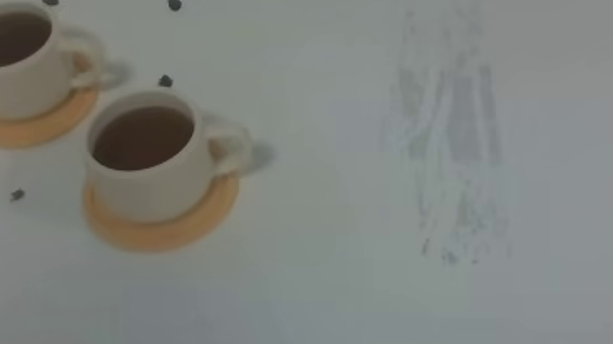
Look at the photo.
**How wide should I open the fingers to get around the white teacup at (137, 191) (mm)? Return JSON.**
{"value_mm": 59}

